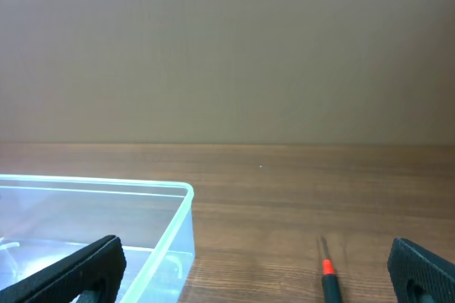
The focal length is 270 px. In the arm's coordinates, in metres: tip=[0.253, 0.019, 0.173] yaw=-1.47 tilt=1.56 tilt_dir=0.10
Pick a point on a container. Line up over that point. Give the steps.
Container: at (54, 213)
Going straight down, the gripper lands: below the picture
Gap right in the picture ≈ -0.279 m
Gap up in the picture ≈ 0.222 m
Picture right, in the arm's axes = (cos(yaw), sin(yaw)) = (cos(-1.47), sin(-1.47)) = (0.101, -0.995)
Picture up, in the arm's axes = (-sin(yaw), cos(yaw)) = (0.995, 0.101)
Move = gap right × picture right + gap up × picture up = -0.279 × (0.101, -0.995) + 0.222 × (0.995, 0.101) = (0.193, 0.300) m
Target = tip + move = (0.253, 0.019) + (0.193, 0.300) = (0.446, 0.319) m
Length of the move = √(0.193² + 0.300²) = 0.357 m
Lined up before the move (within 0.02 m)? 0.357 ≥ 0.02, so no
